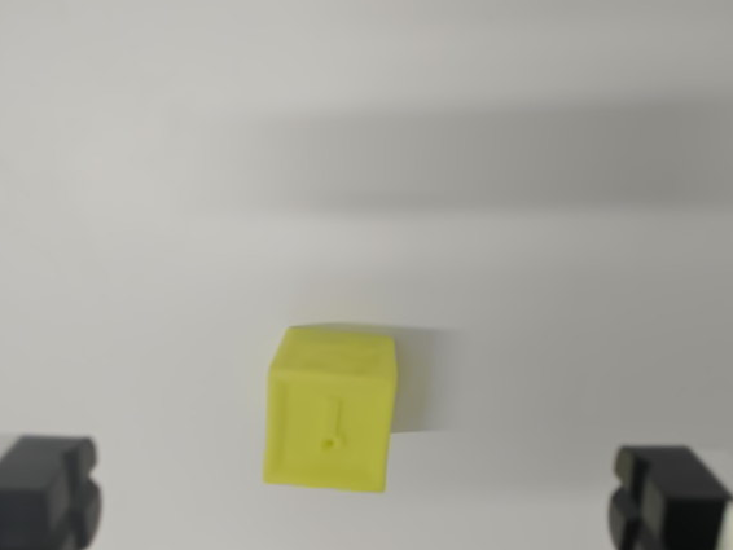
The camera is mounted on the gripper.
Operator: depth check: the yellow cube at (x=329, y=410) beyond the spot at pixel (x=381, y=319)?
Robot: no
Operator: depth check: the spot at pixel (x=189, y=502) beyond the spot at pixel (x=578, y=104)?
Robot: yes
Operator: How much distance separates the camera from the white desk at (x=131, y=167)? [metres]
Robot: 0.304 m from the camera.
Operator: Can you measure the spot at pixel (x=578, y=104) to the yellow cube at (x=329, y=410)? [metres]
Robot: ~0.172 m
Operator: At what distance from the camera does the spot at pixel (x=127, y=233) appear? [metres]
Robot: I'd say 0.312 m.
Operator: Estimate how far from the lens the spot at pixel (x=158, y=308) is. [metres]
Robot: Approximately 0.322 m.
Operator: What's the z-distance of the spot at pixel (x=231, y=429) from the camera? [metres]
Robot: It's 0.337 m away.
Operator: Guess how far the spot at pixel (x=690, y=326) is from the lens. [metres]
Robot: Around 0.316 m.
